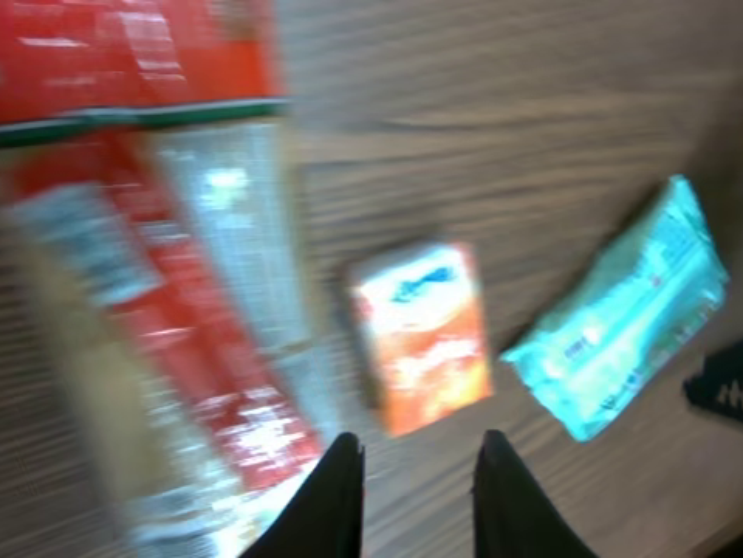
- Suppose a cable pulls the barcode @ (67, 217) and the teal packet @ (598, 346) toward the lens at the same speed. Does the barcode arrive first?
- Yes
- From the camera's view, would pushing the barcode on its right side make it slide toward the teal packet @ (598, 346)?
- No
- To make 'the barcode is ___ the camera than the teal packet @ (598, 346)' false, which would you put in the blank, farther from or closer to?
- Farther from
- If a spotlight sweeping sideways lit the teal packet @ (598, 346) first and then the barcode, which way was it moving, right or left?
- Left
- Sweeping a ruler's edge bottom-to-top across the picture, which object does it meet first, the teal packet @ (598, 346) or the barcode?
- The teal packet
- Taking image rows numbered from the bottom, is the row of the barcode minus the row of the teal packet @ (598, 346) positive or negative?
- Positive
